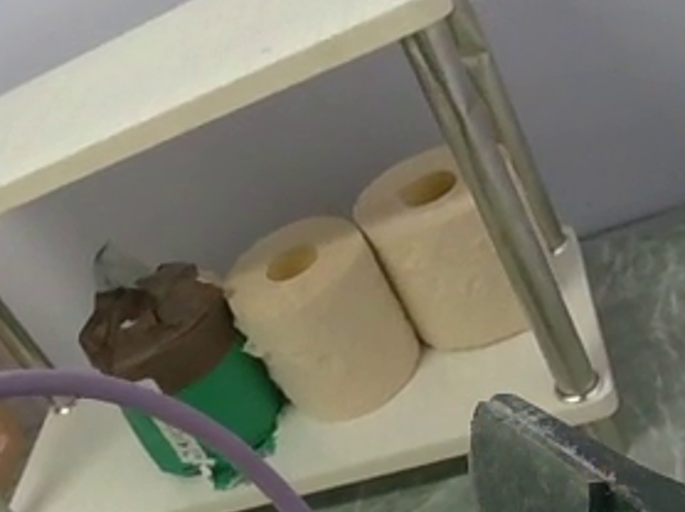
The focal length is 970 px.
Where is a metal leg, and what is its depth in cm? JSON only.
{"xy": [434, 55], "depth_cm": 49.0}
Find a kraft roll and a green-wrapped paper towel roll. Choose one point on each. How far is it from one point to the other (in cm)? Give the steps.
Kraft roll: pixel (319, 313), depth ≈ 65.6 cm
Green-wrapped paper towel roll: pixel (161, 331), depth ≈ 68.5 cm
Gap across the image ≈ 10.9 cm
Depth gap = 68.5 - 65.6 = 2.9 cm
Total distance = sqrt(gap across the image^2 + depth gap^2) = sqrt(10.9^2 + 2.9^2) = 11.3 cm
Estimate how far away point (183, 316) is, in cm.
68.5
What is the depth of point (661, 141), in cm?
78.5
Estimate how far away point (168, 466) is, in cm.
73.7
